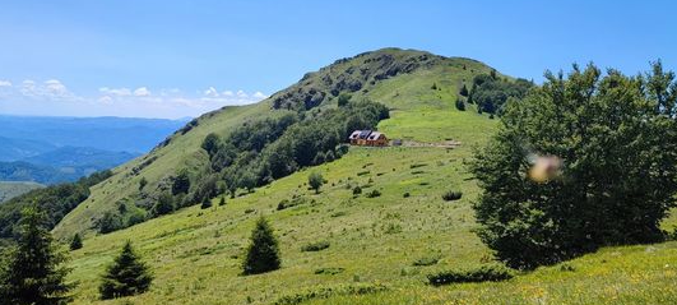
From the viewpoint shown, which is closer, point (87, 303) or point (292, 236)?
point (87, 303)

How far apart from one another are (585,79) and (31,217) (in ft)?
98.2

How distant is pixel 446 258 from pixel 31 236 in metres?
25.0

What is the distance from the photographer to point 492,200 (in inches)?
1201

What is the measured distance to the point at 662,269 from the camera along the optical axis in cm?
1827

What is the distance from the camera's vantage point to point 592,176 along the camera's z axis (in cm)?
2889

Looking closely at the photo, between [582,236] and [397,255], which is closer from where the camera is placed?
[582,236]

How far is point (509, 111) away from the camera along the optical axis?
32842 millimetres

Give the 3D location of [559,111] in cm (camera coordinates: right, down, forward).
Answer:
(1276, -236, 3074)

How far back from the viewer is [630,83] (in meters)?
30.7

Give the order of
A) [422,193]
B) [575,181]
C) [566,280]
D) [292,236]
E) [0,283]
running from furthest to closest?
[422,193], [292,236], [575,181], [0,283], [566,280]

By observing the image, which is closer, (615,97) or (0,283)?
(0,283)

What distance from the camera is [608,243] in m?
27.9

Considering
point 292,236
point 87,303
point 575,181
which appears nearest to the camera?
point 575,181

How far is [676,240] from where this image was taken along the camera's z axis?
2795 centimetres

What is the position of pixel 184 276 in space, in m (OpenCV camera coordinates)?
(-13.76, 11.03, 47.25)

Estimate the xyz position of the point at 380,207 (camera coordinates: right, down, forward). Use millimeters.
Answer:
(5600, 7305, 70715)

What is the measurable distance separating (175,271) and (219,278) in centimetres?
1179

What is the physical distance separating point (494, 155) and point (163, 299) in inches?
879

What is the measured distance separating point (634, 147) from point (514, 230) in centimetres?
764

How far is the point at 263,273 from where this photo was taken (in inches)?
1617

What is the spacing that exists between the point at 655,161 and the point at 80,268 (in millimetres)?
70645

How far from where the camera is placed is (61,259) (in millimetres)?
25318
